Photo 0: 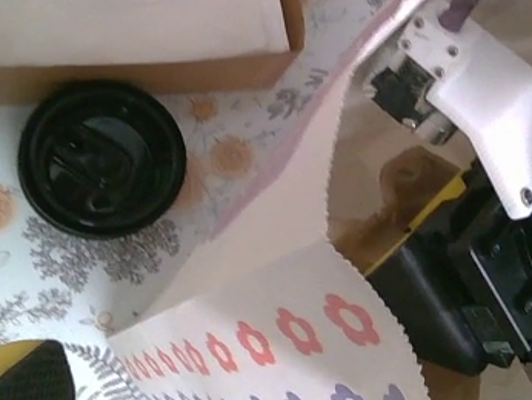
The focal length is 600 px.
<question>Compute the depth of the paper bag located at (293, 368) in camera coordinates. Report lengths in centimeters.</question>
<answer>15.1 cm</answer>
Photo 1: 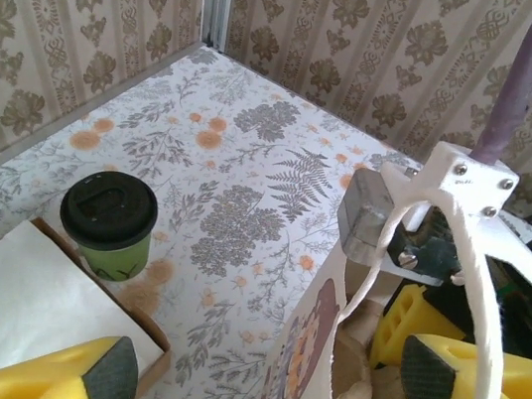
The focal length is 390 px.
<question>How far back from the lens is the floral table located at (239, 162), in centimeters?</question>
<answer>60.0 cm</answer>
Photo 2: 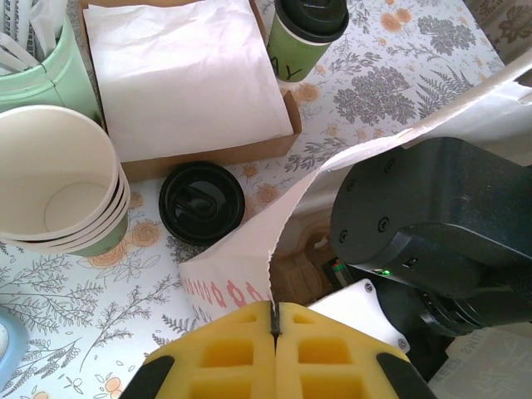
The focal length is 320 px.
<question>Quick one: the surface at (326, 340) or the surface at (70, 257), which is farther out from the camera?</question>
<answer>The surface at (70, 257)</answer>
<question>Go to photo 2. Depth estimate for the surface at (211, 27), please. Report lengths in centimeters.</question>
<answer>39.9 cm</answer>
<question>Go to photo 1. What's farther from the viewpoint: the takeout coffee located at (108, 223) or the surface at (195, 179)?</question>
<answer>The surface at (195, 179)</answer>
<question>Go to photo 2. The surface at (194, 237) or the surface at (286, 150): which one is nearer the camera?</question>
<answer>The surface at (194, 237)</answer>
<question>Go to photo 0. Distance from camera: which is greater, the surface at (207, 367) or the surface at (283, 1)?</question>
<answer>The surface at (283, 1)</answer>
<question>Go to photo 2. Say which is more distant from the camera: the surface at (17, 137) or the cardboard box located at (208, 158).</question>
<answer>The cardboard box located at (208, 158)</answer>
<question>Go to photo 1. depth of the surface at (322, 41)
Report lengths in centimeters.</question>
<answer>72.6 cm</answer>
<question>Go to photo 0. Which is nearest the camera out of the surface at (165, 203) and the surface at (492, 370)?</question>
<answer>The surface at (492, 370)</answer>
